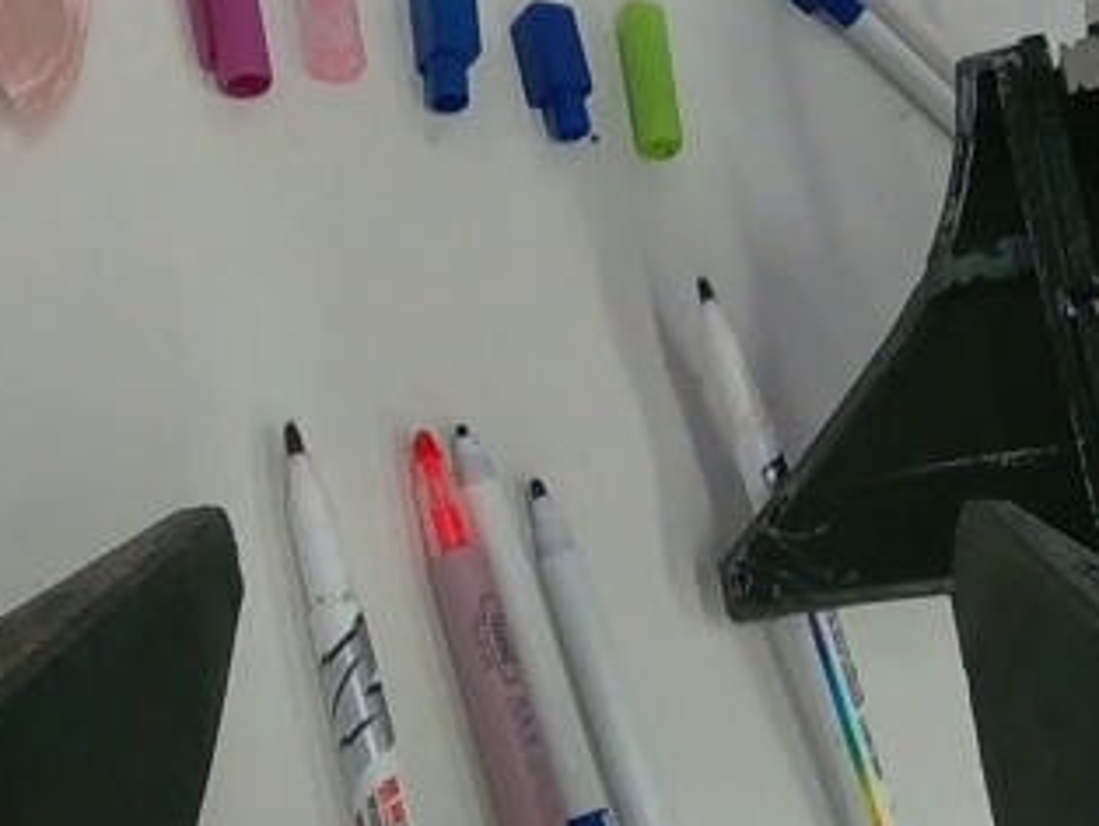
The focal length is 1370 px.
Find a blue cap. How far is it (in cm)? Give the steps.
Position in the image: (547, 43)
Endpoints: (538, 0), (570, 140)
Span in pixels = sqrt((570 - 538)^2 + (140 - 0)^2) = 144 px
Real span ≈ 3.6 cm
Depth = focal length * real span / span in pixels = 1370 * 3.6 / 144 = 34.2 cm
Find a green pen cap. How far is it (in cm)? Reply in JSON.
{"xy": [642, 26], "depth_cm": 35.0}
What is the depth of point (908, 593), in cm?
27.5
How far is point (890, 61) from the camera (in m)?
0.411
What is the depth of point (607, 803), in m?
0.262
